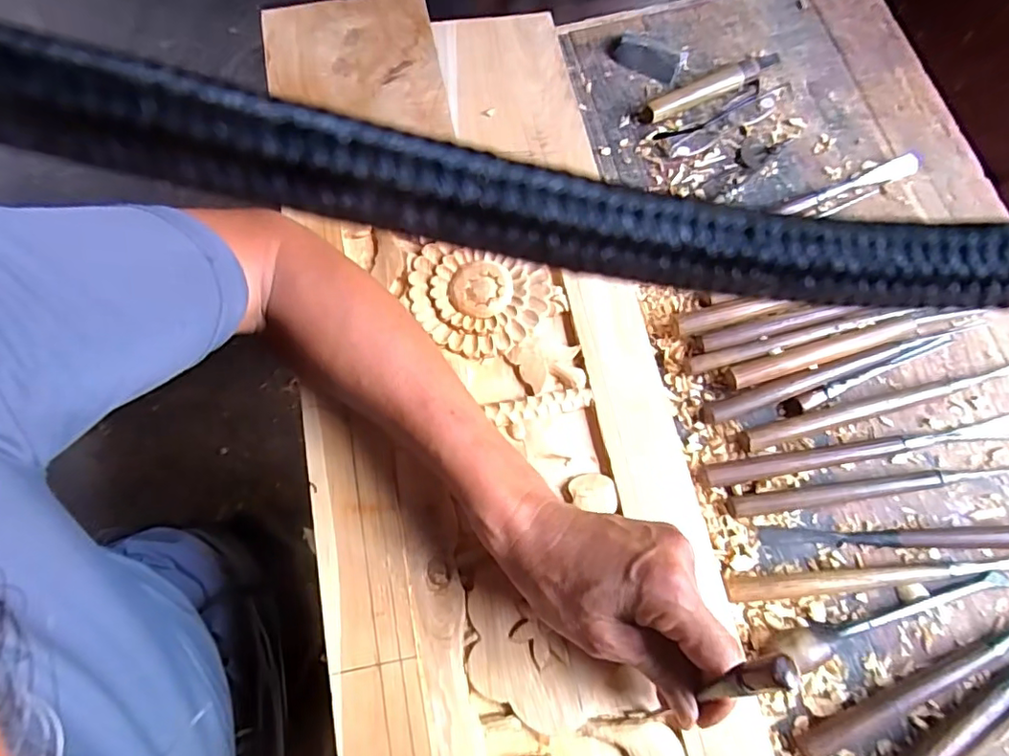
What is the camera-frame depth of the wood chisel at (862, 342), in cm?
45.4
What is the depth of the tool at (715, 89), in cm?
53.7
